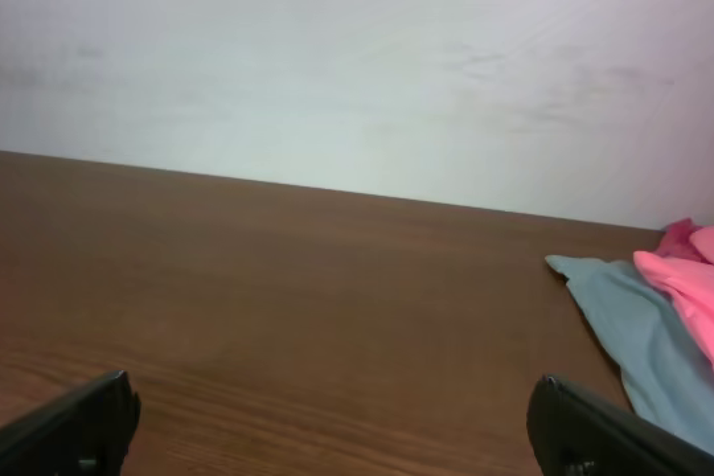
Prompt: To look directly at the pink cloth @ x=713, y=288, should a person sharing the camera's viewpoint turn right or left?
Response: Right

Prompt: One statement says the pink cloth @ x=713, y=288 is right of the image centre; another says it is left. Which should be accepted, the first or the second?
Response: The first

